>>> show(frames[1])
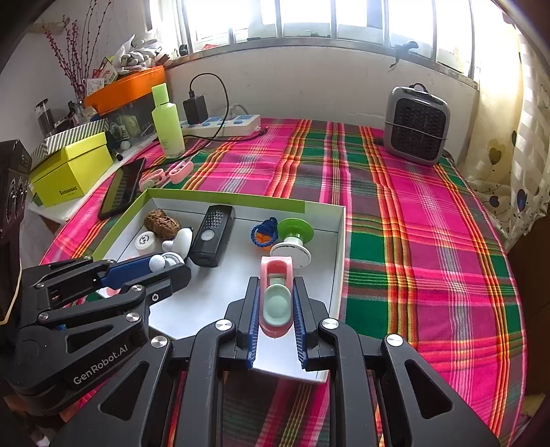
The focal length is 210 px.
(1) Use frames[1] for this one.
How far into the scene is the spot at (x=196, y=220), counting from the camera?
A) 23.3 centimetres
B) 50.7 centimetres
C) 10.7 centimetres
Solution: A) 23.3 centimetres
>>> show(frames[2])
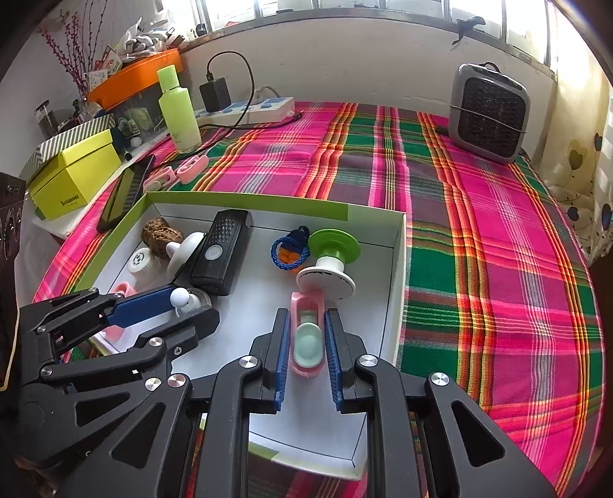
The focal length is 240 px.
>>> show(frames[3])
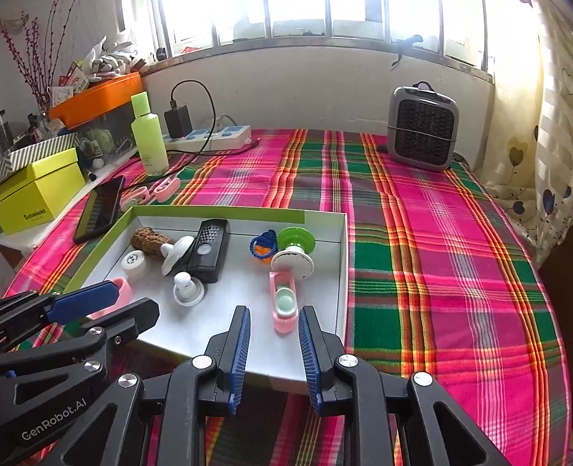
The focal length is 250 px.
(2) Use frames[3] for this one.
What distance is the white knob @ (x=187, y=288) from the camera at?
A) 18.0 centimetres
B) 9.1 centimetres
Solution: A) 18.0 centimetres
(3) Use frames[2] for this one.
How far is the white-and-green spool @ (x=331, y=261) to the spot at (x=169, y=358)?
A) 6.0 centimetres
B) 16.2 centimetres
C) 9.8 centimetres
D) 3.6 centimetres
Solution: C) 9.8 centimetres
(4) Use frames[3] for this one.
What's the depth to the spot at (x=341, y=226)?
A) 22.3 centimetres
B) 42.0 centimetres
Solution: A) 22.3 centimetres
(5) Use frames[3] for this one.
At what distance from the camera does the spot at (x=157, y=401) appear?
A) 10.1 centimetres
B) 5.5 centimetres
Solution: B) 5.5 centimetres
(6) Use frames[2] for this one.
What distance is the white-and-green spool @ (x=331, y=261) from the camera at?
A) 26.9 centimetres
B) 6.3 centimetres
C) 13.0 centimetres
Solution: C) 13.0 centimetres
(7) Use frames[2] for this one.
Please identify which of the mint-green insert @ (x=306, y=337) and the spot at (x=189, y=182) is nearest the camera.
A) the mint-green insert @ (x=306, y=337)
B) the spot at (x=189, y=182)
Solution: A) the mint-green insert @ (x=306, y=337)
